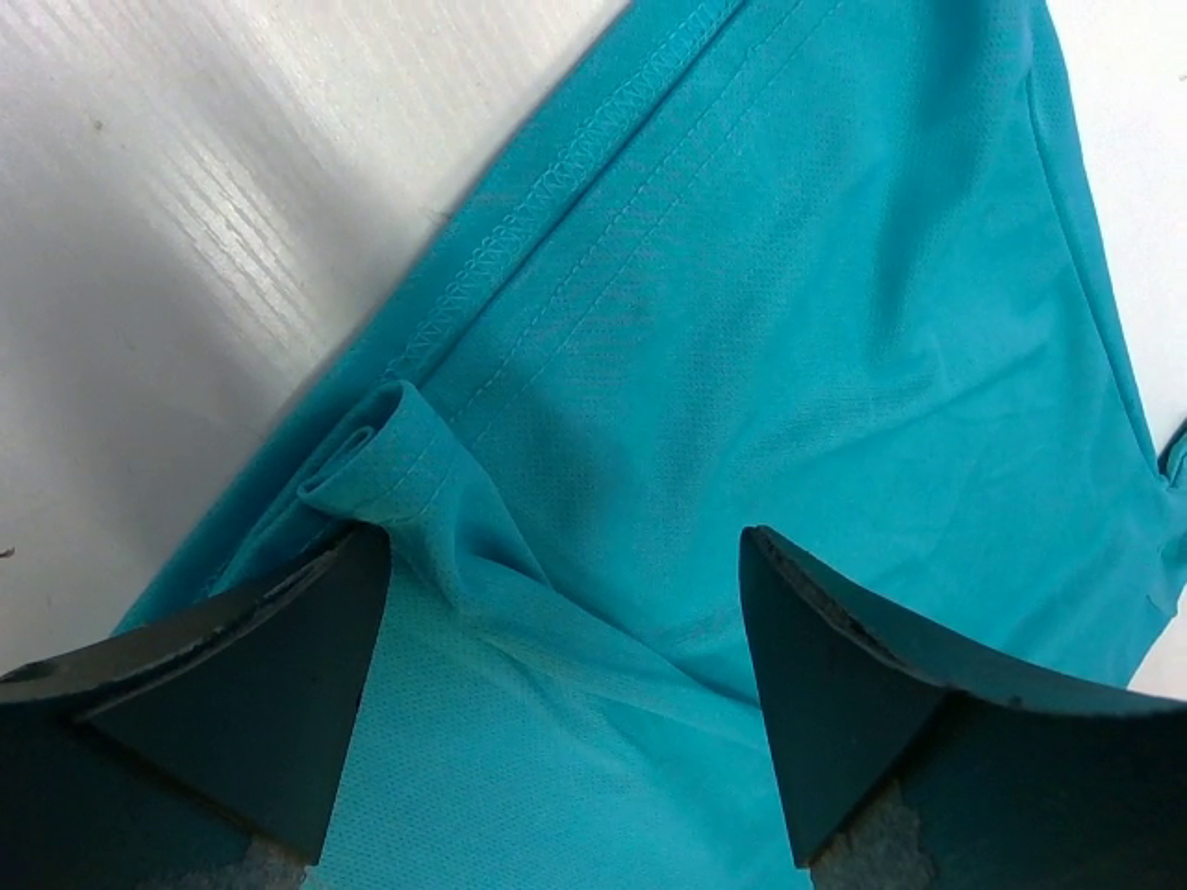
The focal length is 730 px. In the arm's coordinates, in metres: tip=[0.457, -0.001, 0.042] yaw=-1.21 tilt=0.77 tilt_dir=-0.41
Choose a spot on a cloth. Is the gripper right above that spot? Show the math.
Cloth: pixel (779, 317)
Spot straight below the gripper: (514, 500)
Error right in the picture ≈ 0.079 m
Error up in the picture ≈ 0.034 m
Picture right, in the arm's axes = (cos(yaw), sin(yaw)) = (cos(-1.21), sin(-1.21)) = (0.353, -0.936)
Picture up, in the arm's axes = (-sin(yaw), cos(yaw)) = (0.936, 0.353)
Move = error right × picture right + error up × picture up = 0.079 × (0.353, -0.936) + 0.034 × (0.936, 0.353) = (0.060, -0.062) m
Goal = tip + move = (0.457, -0.001) + (0.060, -0.062) = (0.517, -0.063) m
Distance to move = √(0.060² + (-0.062)²) = 0.086 m
Lined up (within 0.02 m)? 0.086 ≥ 0.02, so no
